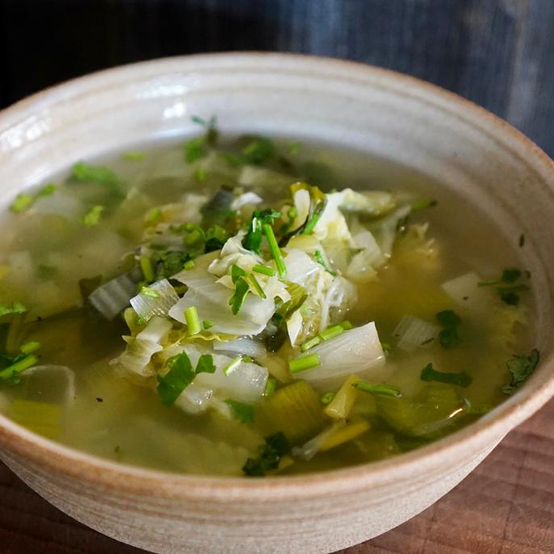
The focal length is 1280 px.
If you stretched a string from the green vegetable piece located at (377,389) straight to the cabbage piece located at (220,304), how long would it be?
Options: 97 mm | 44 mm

44 mm

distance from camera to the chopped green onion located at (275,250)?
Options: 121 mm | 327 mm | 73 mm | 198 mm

327 mm

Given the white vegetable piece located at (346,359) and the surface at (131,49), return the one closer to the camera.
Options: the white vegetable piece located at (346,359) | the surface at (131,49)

the white vegetable piece located at (346,359)

